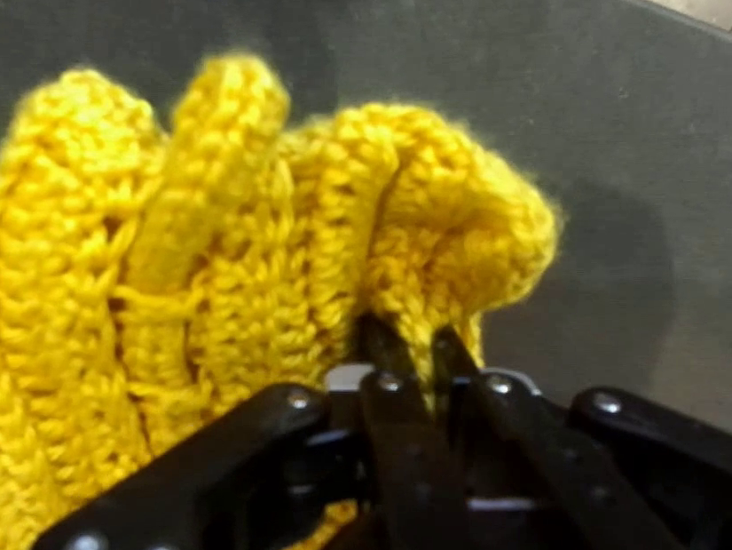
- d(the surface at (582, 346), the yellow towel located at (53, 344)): 150mm
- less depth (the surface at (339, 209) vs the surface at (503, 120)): The surface at (339, 209)
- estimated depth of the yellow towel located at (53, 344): 136mm
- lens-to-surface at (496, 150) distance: 180mm
